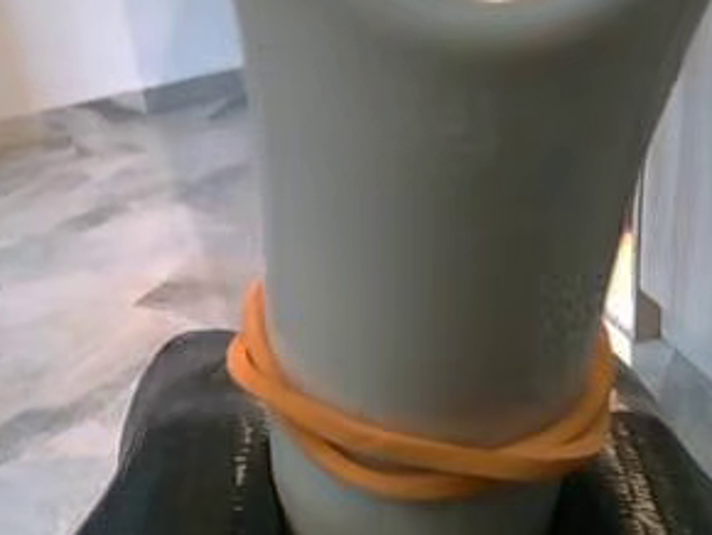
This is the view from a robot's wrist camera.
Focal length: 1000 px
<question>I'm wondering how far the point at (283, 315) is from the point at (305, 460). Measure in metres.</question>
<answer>Around 0.010 m</answer>
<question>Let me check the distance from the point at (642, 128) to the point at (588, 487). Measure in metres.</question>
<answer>Around 0.026 m</answer>
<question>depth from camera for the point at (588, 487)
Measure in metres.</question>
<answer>Around 0.072 m</answer>
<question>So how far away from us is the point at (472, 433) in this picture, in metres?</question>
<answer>Around 0.061 m</answer>
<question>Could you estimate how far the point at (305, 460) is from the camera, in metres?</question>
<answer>Around 0.065 m</answer>
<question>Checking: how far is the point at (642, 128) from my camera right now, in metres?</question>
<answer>Around 0.063 m</answer>
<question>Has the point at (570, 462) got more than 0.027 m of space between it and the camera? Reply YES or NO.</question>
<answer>YES</answer>
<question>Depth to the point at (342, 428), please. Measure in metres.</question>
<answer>Around 0.062 m</answer>
